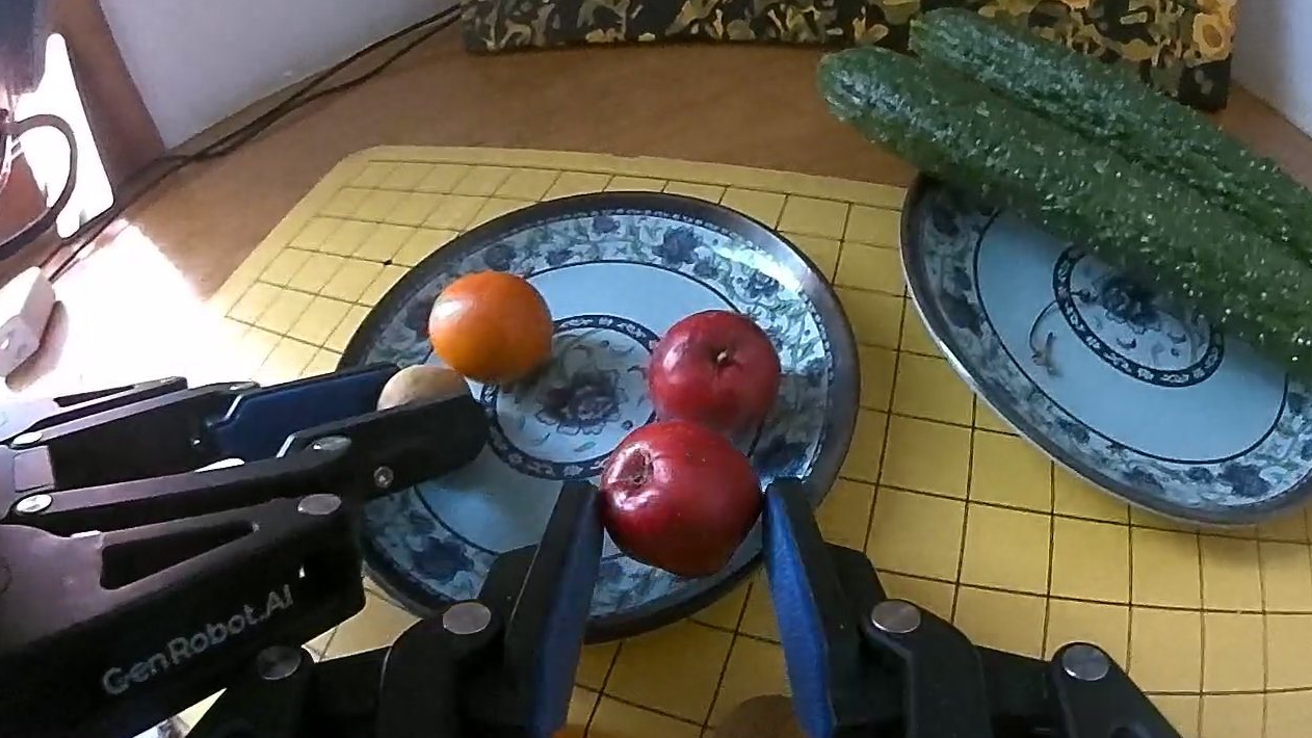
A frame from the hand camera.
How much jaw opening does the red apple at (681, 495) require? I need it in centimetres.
around 3.0 cm
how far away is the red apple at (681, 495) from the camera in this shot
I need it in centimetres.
around 11.1 cm
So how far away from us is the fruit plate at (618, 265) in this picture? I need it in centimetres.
around 20.8 cm
